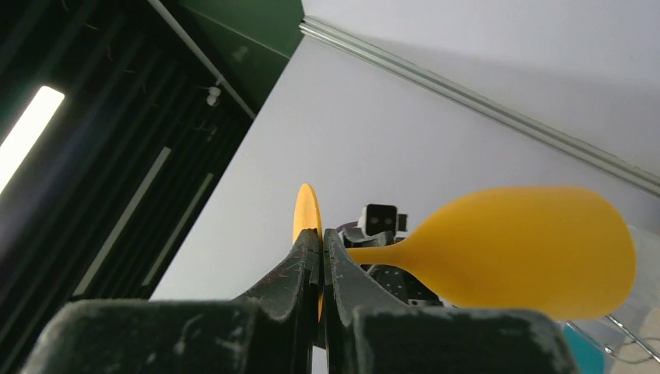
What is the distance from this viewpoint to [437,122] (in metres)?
0.806

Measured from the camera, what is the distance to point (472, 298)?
17.1 cm

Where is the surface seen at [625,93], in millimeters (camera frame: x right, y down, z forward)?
(501, -163, 565)

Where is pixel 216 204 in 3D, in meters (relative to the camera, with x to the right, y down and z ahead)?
(-0.280, 0.037, 0.829)

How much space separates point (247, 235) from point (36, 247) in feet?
5.578

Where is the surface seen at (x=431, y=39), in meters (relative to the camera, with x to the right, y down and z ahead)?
(0.210, -0.311, 0.694)

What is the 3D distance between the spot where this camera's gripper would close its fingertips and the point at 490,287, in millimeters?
91

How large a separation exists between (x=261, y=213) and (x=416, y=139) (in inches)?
16.31

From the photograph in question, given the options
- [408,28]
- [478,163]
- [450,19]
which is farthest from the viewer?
[478,163]

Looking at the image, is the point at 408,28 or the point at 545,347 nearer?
the point at 545,347

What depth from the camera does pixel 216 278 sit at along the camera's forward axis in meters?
0.802

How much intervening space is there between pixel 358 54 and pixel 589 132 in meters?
0.542

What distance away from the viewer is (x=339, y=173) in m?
0.811

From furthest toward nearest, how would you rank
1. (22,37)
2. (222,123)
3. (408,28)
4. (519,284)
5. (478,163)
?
(222,123) > (22,37) > (478,163) > (408,28) > (519,284)

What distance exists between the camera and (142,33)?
1.748 metres

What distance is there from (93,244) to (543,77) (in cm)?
254.0

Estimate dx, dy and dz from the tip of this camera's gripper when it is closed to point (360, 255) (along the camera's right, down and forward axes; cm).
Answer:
(1.8, 0.9, 0.3)

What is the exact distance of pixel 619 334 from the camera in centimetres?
66.5

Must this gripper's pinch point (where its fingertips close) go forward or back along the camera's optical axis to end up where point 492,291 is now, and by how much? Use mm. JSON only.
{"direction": "forward", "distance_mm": 19}

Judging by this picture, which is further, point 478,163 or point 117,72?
point 117,72

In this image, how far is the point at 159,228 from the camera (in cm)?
257.7

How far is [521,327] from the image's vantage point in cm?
3.2

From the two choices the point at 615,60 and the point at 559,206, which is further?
the point at 615,60

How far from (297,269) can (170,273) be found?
0.832 meters

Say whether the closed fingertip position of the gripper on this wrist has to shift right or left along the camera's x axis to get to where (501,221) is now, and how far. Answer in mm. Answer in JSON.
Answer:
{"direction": "right", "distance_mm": 92}

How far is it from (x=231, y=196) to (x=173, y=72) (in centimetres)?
162.4

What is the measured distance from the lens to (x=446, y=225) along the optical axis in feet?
0.586
